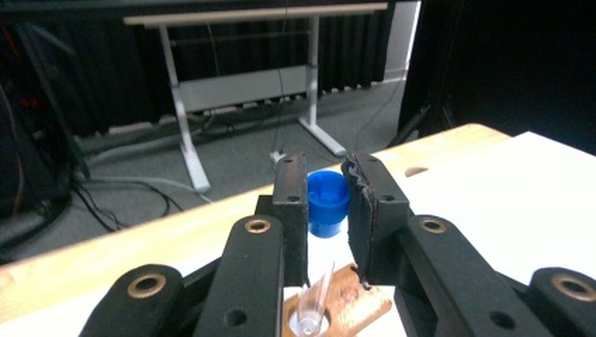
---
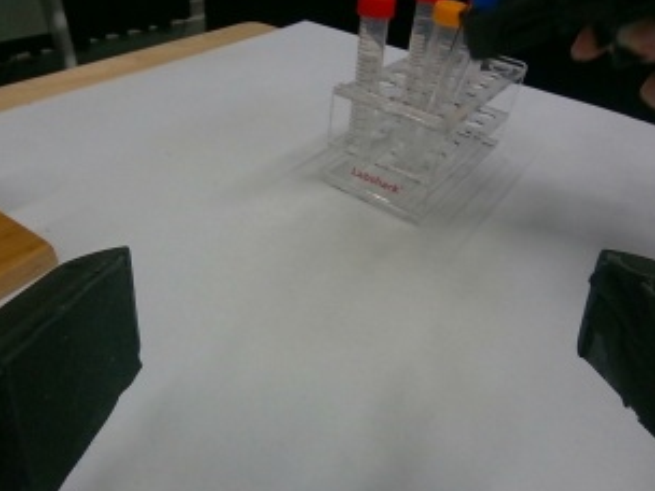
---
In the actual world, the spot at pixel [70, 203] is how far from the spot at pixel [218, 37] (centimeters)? About 42.1 cm, straight-line.
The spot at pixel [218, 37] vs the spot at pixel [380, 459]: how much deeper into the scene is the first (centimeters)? 44.0 cm more distance.
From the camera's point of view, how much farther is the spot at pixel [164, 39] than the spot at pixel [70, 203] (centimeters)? Estimated 195.9 cm.
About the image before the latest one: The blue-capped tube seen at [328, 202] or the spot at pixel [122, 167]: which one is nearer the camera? The blue-capped tube seen at [328, 202].
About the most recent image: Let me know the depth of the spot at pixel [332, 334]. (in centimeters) Roughly 23.8 cm.
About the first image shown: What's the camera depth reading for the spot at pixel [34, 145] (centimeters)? 107.8 cm.
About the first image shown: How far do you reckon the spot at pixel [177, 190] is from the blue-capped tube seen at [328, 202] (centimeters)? They're about 141.9 cm apart.
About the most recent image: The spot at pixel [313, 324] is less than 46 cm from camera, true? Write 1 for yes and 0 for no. 1
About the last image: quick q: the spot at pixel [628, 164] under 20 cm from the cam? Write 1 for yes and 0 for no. 0
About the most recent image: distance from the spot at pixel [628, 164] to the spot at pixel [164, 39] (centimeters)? Somewhere around 231.8 cm.
